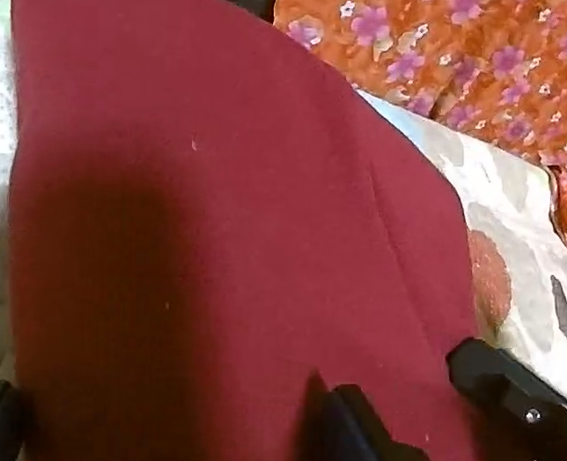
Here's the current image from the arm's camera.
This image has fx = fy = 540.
Give the range difference of the spot at (x=534, y=144) relative to the spot at (x=217, y=325). (Unit: millimetres) Number only.
=> 434
Give the range difference of the spot at (x=488, y=103) relative to the spot at (x=422, y=403). (Unit: millimetres) Number only.
=> 319
Give the range difference of the spot at (x=137, y=122) relative to the spot at (x=122, y=277). (Unit: millimetres) Number only.
=> 24
How far back from the lens is the spot at (x=25, y=317) (millimetres)? Number only.
=> 119
